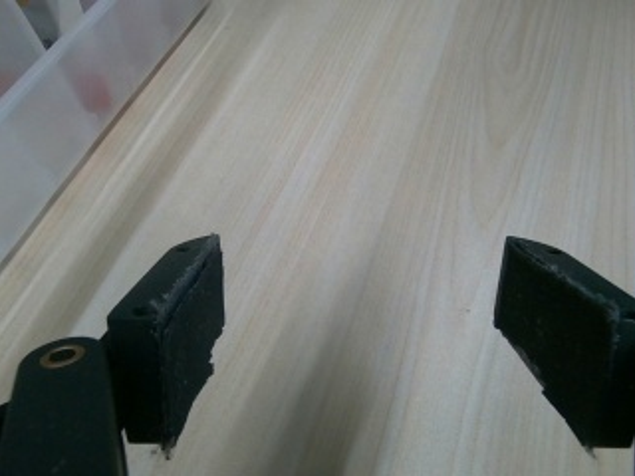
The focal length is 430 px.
Of pixel (24, 48) and pixel (387, 310), the lower depth value goes to pixel (24, 48).
From where the picture was taken, pixel (306, 185) is about one hundred seventy-three millimetres away.
The straight-line distance between pixel (624, 213) and pixel (626, 86) is eighty-three millimetres.
Along the camera's viewing axis, pixel (24, 320) is one hundred thirty-eight millimetres out.
Taking depth into account, pixel (387, 310) and pixel (427, 284) are nineteen millimetres apart.
